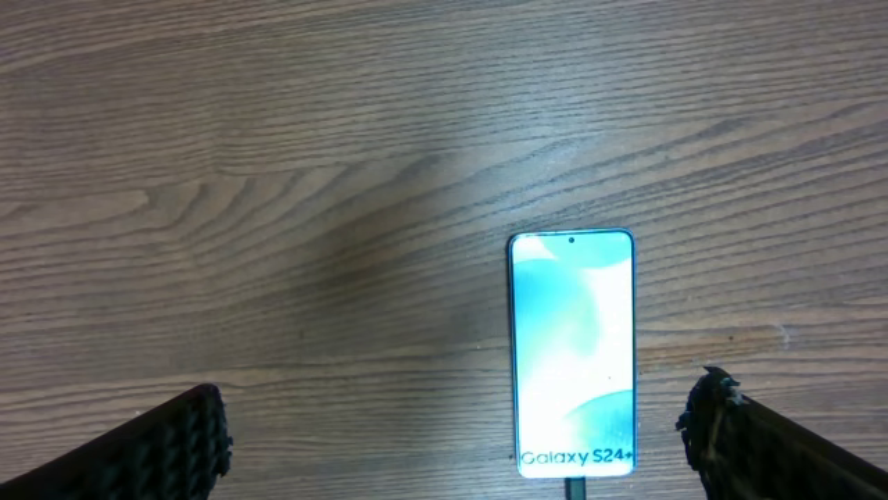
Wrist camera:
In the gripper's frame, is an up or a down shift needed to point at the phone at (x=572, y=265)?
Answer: Down
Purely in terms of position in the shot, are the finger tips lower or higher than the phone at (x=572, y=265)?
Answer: Lower
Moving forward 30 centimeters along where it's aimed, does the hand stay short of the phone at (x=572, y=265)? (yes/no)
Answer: No
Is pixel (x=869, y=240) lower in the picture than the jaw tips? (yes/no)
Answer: No
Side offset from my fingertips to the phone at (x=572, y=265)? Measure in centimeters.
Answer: Right by 7.7 centimeters
